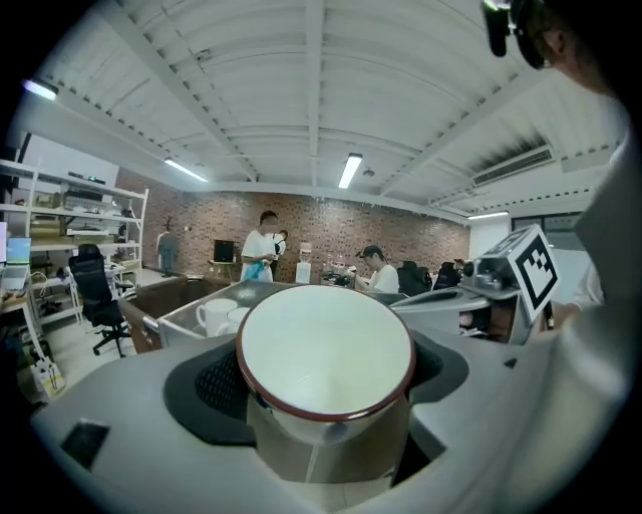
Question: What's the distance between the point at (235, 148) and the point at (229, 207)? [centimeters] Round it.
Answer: Roughly 161 cm.

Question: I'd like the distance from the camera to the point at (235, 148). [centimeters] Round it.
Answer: Roughly 219 cm.

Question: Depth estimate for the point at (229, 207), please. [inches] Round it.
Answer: Roughly 133 in.

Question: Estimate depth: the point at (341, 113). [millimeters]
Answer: Roughly 1467 mm.

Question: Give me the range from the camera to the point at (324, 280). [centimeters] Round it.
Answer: Roughly 329 cm.

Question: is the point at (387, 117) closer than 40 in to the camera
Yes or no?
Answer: No.

